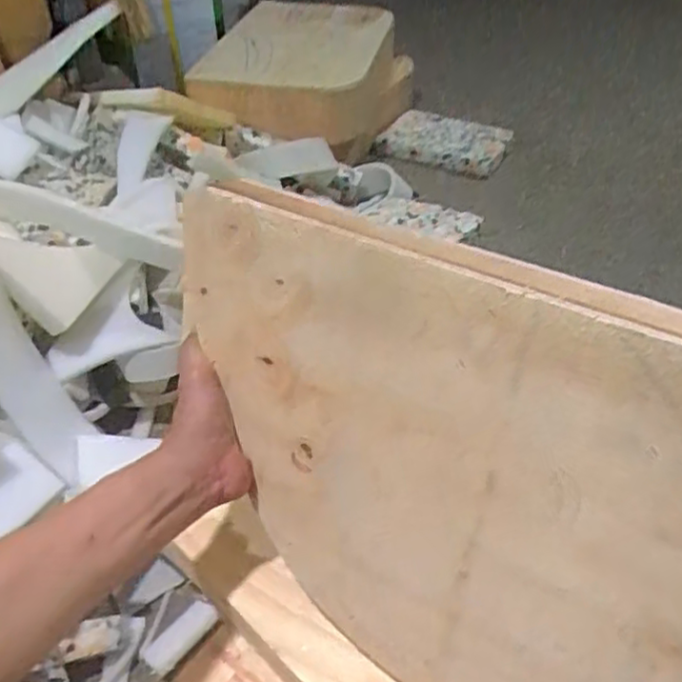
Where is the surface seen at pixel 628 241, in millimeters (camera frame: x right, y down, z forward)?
(539, -187, 1285)

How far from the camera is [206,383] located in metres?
0.501

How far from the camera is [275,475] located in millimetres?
497

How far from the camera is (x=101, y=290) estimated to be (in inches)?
32.73

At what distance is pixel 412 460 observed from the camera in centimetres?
42.0

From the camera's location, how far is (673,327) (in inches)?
12.74

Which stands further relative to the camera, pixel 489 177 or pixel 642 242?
pixel 489 177

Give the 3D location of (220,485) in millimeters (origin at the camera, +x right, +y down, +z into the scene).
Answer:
(-85, 101, 481)

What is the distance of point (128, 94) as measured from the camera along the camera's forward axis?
43.15 inches

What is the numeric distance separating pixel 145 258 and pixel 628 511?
24.25 inches

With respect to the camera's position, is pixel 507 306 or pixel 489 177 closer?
pixel 507 306

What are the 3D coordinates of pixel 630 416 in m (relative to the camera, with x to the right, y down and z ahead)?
(0.140, 0.037, 0.331)

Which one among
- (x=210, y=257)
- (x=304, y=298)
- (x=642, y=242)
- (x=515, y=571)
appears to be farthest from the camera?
(x=642, y=242)

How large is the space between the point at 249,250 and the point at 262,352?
0.071 metres

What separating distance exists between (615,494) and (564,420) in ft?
0.145

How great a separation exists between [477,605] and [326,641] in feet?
0.517

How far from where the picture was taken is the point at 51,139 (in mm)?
1019

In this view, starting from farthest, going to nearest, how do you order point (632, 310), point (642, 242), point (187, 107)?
point (642, 242), point (187, 107), point (632, 310)

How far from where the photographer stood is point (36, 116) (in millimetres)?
1030

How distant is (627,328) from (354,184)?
1009mm

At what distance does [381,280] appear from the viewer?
38.5cm

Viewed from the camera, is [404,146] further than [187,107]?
Yes

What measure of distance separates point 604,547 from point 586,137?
48.75 inches
